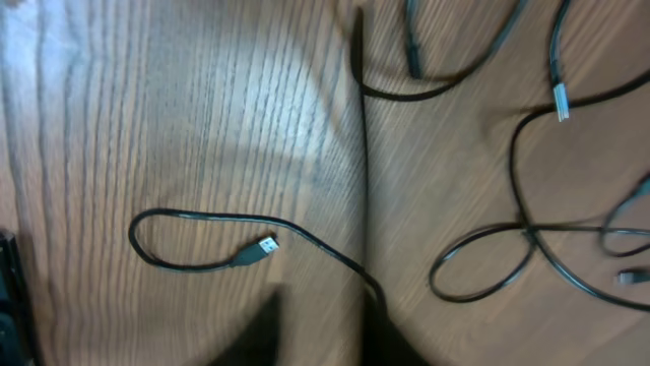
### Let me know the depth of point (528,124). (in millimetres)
253

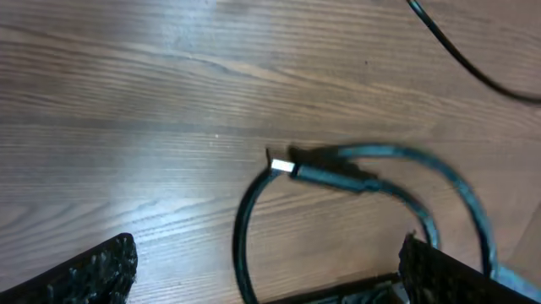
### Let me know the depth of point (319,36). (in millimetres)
316

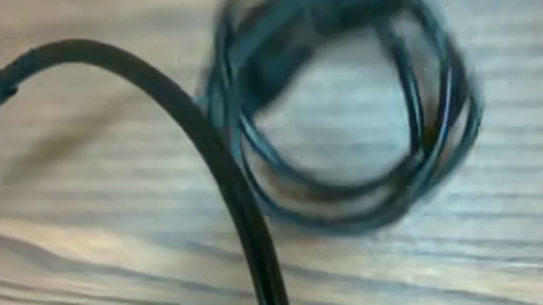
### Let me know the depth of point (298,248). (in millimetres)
205

